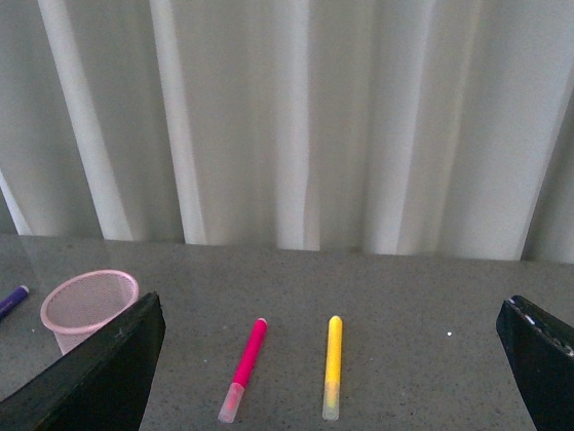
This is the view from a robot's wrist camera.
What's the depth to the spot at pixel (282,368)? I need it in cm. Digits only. 44.5
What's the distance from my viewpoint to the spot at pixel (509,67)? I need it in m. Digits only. 0.509
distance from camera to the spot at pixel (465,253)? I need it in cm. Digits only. 66.1
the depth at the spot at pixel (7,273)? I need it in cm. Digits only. 61.4
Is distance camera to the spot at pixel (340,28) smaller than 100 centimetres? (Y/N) Y.
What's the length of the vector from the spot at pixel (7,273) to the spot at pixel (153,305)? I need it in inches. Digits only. 25.7
